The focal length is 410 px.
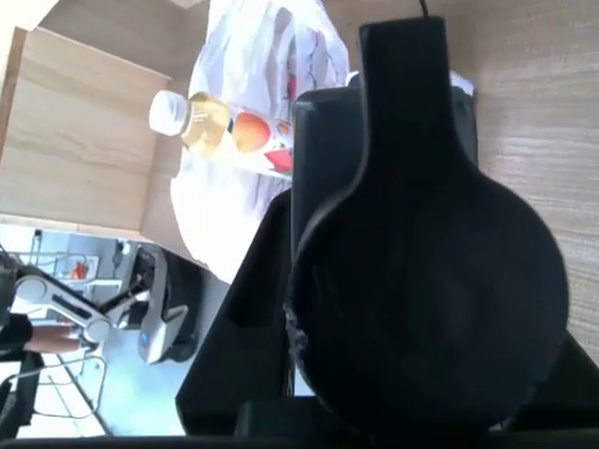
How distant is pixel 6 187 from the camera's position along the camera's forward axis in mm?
736

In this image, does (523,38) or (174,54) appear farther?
(174,54)

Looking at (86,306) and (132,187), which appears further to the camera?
(86,306)

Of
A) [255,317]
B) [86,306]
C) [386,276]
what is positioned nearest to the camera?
[386,276]

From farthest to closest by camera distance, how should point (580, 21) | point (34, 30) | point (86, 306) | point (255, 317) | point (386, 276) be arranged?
point (86, 306) → point (34, 30) → point (580, 21) → point (255, 317) → point (386, 276)

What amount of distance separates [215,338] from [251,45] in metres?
0.53

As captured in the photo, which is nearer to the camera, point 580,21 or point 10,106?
point 580,21

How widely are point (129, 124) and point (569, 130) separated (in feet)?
2.56

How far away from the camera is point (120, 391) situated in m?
2.89

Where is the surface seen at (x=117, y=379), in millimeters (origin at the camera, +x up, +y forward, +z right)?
(-1095, 2935, -1271)

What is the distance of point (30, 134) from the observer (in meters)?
0.74

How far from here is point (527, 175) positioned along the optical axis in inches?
11.80

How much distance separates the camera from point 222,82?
54.0 cm

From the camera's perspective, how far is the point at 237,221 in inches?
21.52

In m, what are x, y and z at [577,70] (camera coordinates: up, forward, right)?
(0.114, 0.283, 0.206)

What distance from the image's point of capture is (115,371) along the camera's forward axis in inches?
118.01

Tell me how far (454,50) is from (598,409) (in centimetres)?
36.8

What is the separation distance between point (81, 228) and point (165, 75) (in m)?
0.35

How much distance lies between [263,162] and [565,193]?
29.2cm

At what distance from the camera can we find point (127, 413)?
271.3 cm

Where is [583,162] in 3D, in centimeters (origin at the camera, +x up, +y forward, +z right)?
(4.4, 27.1, 20.1)

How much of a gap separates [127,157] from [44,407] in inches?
129.04

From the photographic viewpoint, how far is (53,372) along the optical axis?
136.76 inches
